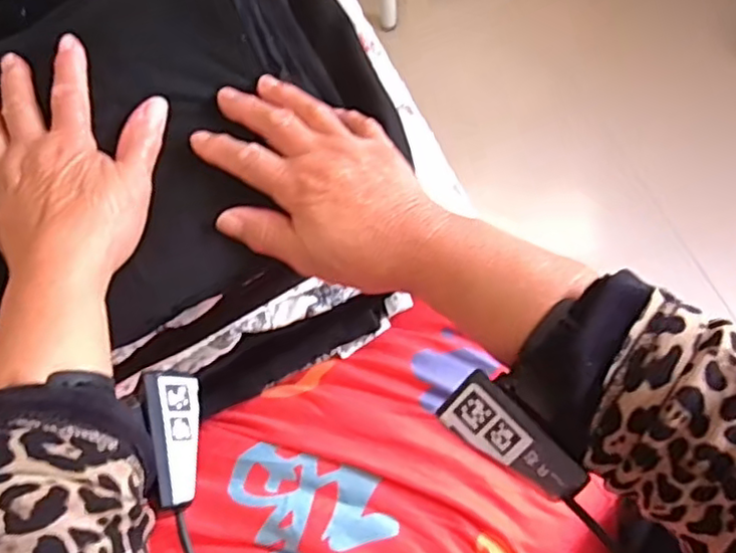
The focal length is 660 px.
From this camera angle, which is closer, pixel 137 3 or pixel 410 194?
pixel 410 194

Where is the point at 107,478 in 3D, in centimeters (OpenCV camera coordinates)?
(-10.8, 8.3, 26.9)

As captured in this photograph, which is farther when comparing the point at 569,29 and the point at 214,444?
the point at 569,29

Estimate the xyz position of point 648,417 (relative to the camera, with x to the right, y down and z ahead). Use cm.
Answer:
(11.3, 5.7, 26.7)

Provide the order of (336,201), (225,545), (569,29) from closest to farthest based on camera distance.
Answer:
1. (336,201)
2. (225,545)
3. (569,29)

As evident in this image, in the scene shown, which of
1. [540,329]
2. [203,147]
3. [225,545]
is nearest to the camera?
[540,329]

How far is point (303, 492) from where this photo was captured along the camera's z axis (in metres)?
0.495

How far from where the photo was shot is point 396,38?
4.384ft

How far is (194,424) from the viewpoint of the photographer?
334 millimetres

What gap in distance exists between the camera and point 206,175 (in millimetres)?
379

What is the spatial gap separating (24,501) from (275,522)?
0.266m

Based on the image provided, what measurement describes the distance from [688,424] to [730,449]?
0.016 meters

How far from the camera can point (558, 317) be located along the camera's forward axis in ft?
0.961

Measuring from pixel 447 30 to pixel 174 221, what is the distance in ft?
3.825

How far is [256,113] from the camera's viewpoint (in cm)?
37.7

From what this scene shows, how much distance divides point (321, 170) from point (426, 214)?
0.061m

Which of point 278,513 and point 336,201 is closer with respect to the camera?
point 336,201

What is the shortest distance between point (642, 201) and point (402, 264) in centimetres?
88.2

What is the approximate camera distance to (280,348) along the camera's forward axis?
51.2 centimetres

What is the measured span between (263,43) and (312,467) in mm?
306

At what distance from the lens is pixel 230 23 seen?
0.391 meters

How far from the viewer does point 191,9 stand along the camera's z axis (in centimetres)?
38.8

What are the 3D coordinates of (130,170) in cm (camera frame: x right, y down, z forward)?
(-13.5, -6.0, 37.0)
